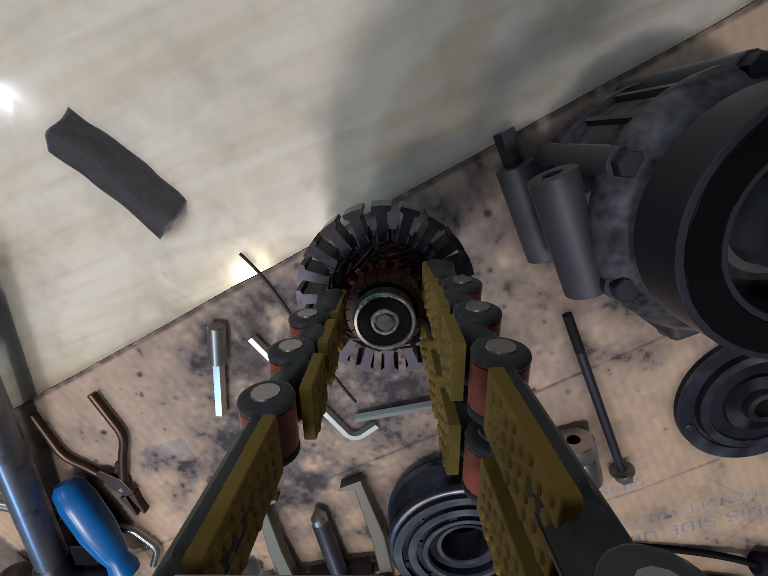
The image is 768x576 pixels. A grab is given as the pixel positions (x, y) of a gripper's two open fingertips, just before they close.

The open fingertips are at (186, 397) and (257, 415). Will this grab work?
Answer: Yes

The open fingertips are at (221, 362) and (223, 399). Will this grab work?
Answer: No

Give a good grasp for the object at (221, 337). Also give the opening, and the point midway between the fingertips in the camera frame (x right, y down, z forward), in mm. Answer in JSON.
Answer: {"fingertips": [[201, 366], [245, 369]], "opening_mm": 33, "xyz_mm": [-119, 59, 303]}

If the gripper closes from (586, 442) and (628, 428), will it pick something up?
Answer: No

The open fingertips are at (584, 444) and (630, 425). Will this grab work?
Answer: No

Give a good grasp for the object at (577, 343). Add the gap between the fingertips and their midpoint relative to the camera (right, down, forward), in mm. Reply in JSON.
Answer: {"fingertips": [[575, 405], [613, 390]], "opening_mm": 29, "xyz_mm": [157, 82, 307]}

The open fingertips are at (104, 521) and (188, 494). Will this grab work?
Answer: No

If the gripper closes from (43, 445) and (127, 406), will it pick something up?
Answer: Yes

